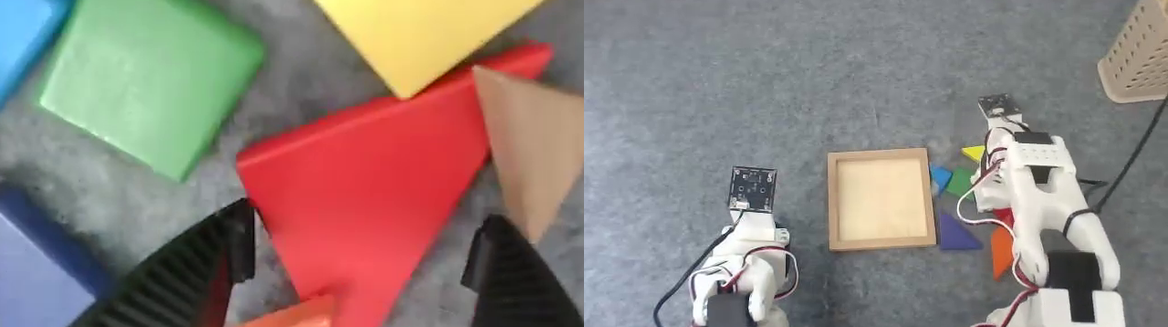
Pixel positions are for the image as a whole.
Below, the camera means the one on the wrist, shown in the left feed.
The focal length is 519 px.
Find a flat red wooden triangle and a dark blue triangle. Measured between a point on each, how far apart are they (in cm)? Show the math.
Flat red wooden triangle: at (373, 191), depth ≈ 12.1 cm
Dark blue triangle: at (30, 275), depth ≈ 12.9 cm
Gap across the image ≈ 8.6 cm
Depth gap = 12.9 - 12.1 = 0.8 cm
Total distance = √(gap across the image² + depth gap²) = √(8.6² + 0.8²) = 8.6 cm
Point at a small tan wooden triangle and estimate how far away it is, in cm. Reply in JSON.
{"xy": [539, 138], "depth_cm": 10.2}
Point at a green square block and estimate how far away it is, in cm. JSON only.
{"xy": [149, 78], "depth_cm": 10.6}
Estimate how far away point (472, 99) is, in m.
0.110
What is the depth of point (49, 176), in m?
0.125
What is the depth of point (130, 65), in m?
0.105
